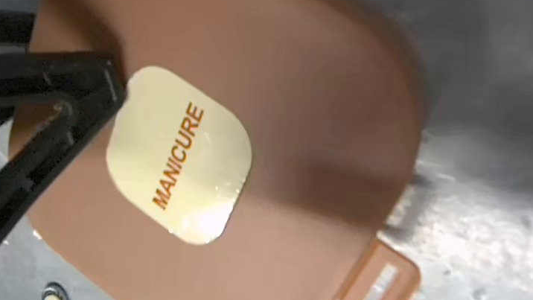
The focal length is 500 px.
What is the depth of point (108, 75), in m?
0.131
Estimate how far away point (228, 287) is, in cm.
13.5
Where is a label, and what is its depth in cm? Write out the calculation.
Location: (179, 146)
Opposite edges: (116, 116), (238, 196)
Apparent span = √((238 - 116)² + (196 - 116)²) = 146 px
True span ≈ 3.9 cm
Depth = focal length · true span / apparent span = 500 · 3.9 / 146 = 13.4 cm
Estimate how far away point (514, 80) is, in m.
0.121
